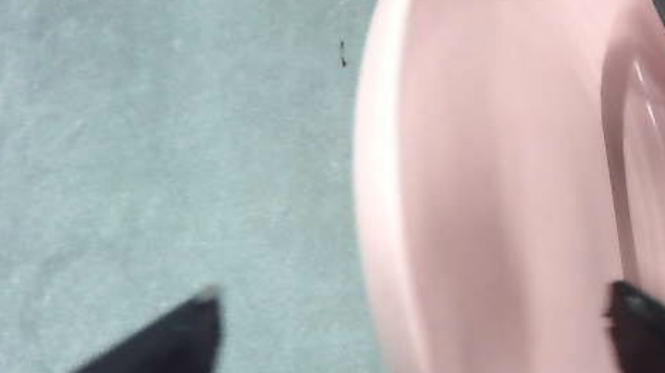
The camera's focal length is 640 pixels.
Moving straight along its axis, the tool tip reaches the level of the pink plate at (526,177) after 3 inches.
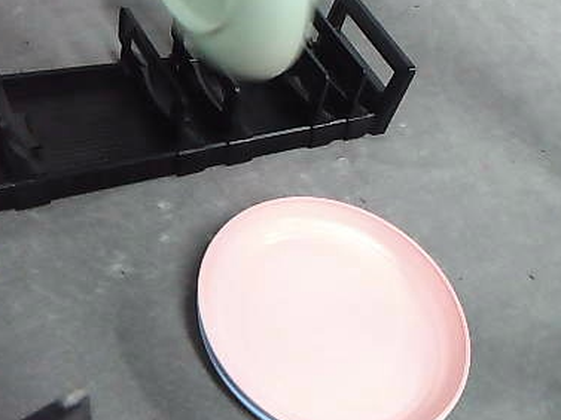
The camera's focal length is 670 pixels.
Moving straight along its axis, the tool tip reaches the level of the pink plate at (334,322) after 13 inches.
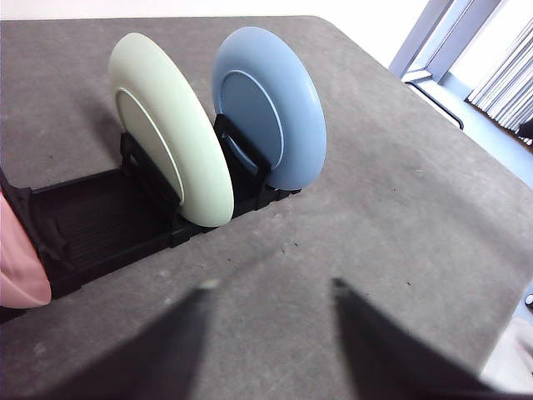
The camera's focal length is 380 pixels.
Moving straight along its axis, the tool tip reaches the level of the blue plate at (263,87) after 12 inches.
